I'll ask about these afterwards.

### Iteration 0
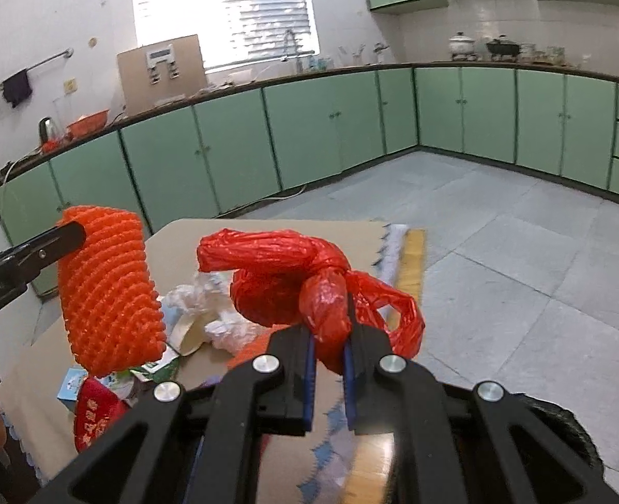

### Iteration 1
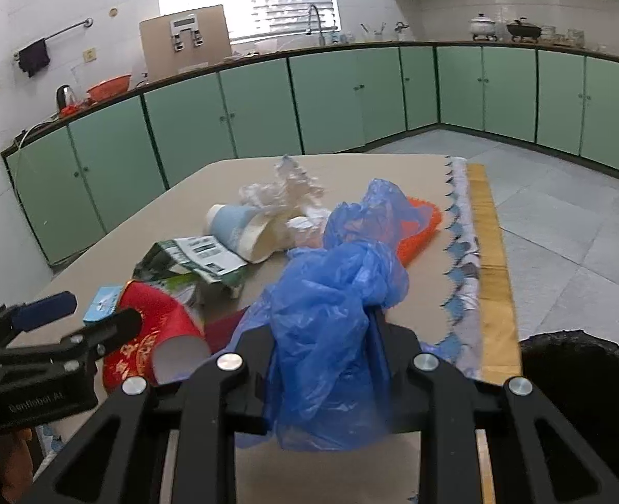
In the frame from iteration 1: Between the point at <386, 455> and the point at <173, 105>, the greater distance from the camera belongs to the point at <173, 105>.
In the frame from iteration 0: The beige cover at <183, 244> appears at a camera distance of fifty-nine centimetres.
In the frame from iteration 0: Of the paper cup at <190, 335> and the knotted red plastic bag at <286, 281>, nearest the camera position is the knotted red plastic bag.
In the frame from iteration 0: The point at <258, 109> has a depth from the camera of one hundred seventy-two centimetres.
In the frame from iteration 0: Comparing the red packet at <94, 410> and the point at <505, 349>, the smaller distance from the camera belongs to the red packet at <94, 410>.
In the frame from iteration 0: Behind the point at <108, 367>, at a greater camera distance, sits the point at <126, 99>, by one hundred thirty-two centimetres.
